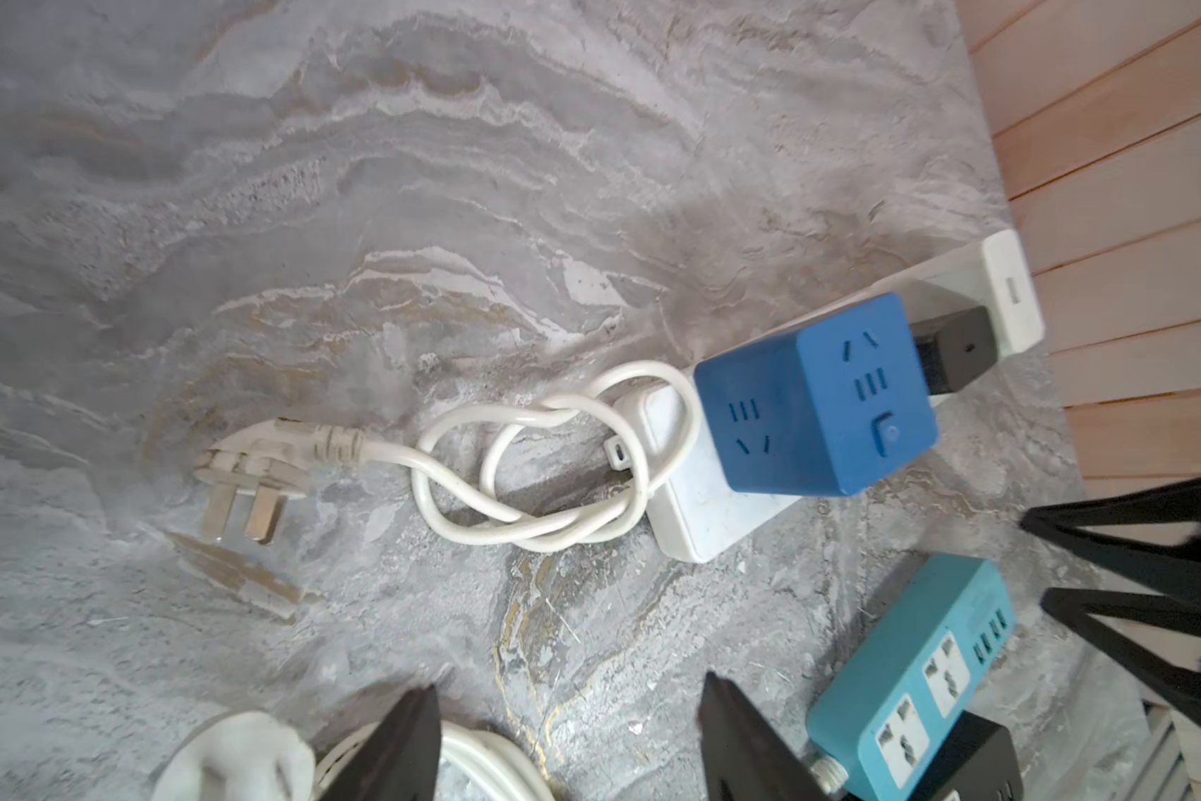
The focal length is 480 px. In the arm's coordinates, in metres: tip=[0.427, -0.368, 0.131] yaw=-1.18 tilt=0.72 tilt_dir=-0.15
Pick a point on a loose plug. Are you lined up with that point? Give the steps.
Loose plug: pixel (257, 477)
Going straight down, the gripper lands at: (459, 597)
Offset right in the image: about -0.070 m
Offset up in the image: about 0.045 m
Image right, in the arm's axes = (cos(yaw), sin(yaw)) = (cos(-1.18), sin(-1.18)) = (0.381, -0.925)
Image up, in the arm's axes = (-sin(yaw), cos(yaw)) = (0.925, 0.381)
Move = offset right * image right + offset up * image up = -0.070 * (0.381, -0.925) + 0.045 * (0.925, 0.381) = (0.015, 0.082) m
Target = tip + move = (0.427, -0.368) + (0.015, 0.082) = (0.442, -0.286) m
Distance to move = sqrt(0.015^2 + 0.082^2) = 0.083 m
Lined up (within 0.02 m)? 0.083 >= 0.02, so no
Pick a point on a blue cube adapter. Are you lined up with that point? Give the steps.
Blue cube adapter: pixel (821, 394)
Going straight down, the gripper lands at: (459, 597)
Offset right in the image: about 0.107 m
Offset up in the image: about 0.071 m
Image right, in the arm's axes = (cos(yaw), sin(yaw)) = (cos(-1.18), sin(-1.18)) = (0.381, -0.925)
Image up, in the arm's axes = (-sin(yaw), cos(yaw)) = (0.925, 0.381)
Move = offset right * image right + offset up * image up = 0.107 * (0.381, -0.925) + 0.071 * (0.925, 0.381) = (0.106, -0.072) m
Target = tip + move = (0.427, -0.368) + (0.106, -0.072) = (0.533, -0.440) m
Distance to move = sqrt(0.106^2 + (-0.072)^2) = 0.128 m
Lined up (within 0.02 m)? 0.128 >= 0.02, so no
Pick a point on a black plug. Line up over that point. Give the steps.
Black plug: pixel (952, 352)
Going straight down, the gripper lands at: (459, 597)
Offset right in the image: about 0.203 m
Offset up in the image: about 0.098 m
Image right, in the arm's axes = (cos(yaw), sin(yaw)) = (cos(-1.18), sin(-1.18)) = (0.381, -0.925)
Image up, in the arm's axes = (-sin(yaw), cos(yaw)) = (0.925, 0.381)
Move = offset right * image right + offset up * image up = 0.203 * (0.381, -0.925) + 0.098 * (0.925, 0.381) = (0.168, -0.150) m
Target = tip + move = (0.427, -0.368) + (0.168, -0.150) = (0.595, -0.518) m
Distance to move = sqrt(0.168^2 + (-0.150)^2) = 0.225 m
Lined up before the move (within 0.02 m)? 0.225 >= 0.02, so no
